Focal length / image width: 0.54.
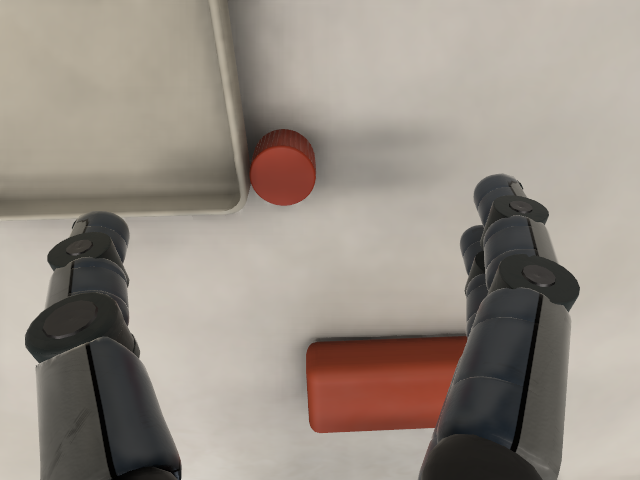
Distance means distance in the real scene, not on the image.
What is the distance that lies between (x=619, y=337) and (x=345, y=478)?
11.86 inches

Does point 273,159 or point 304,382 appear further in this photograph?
point 304,382

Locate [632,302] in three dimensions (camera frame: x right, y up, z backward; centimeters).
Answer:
(20.6, -4.1, -23.3)

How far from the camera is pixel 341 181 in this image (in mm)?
171

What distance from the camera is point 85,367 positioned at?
6.4 centimetres

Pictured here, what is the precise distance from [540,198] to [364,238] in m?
0.09

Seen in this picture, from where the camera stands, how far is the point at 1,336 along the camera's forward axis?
0.750 ft

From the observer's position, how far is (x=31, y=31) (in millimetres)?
125

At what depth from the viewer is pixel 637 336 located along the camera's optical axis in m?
0.26

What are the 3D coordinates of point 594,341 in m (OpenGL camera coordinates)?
(0.200, -0.074, -0.257)

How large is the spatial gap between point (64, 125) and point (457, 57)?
0.16m

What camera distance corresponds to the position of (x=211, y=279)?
0.677ft

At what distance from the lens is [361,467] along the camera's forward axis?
1.227 ft

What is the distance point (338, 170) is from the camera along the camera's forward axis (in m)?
0.17

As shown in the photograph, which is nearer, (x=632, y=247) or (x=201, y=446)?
(x=632, y=247)

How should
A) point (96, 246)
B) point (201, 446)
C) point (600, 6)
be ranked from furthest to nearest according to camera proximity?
point (201, 446)
point (600, 6)
point (96, 246)

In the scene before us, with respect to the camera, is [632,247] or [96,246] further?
[632,247]

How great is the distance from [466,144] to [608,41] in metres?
0.06

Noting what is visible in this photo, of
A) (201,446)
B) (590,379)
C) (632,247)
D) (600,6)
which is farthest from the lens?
(201,446)

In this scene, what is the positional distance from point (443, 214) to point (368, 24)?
9.7cm

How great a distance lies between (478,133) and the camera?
0.16 meters

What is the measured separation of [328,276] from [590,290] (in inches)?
6.61

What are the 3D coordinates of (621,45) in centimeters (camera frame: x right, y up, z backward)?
(12.0, 7.7, -14.0)
